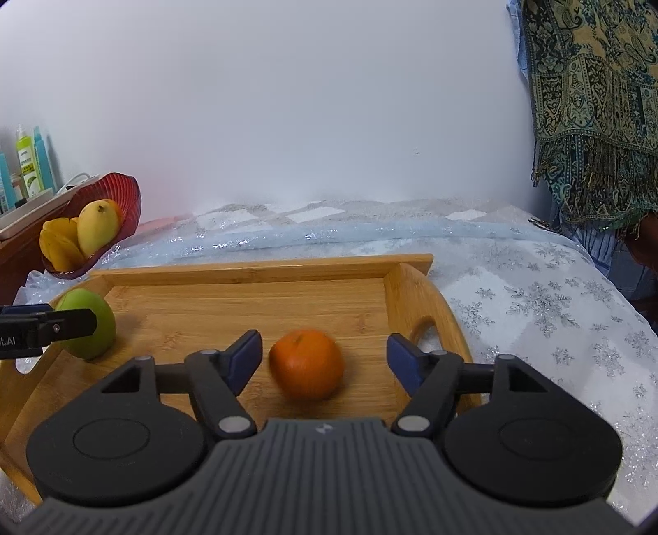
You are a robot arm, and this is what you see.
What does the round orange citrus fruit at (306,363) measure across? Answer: Around 42 mm
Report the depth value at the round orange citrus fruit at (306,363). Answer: Around 151 mm
